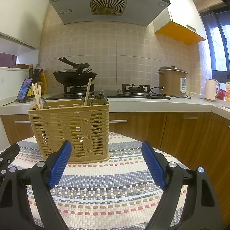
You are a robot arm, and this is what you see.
<question>What depth would a depth sensor at the camera report for point (179, 155), in centimetres? Digits only.</question>
<answer>65.9</answer>
<question>Depth of the striped woven mat @ (100, 193) from the viewer, in centimetres? Digits only.</question>
<answer>17.4</answer>
<question>Given point (194, 126) and point (128, 187), return the one farther from the camera.</question>
<answer>point (194, 126)</answer>
<question>am i right that point (115, 127) is further from camera than point (88, 99)</question>
<answer>yes</answer>
<question>Given point (107, 57) and point (161, 122), return the one farther from the camera.</question>
<answer>point (107, 57)</answer>
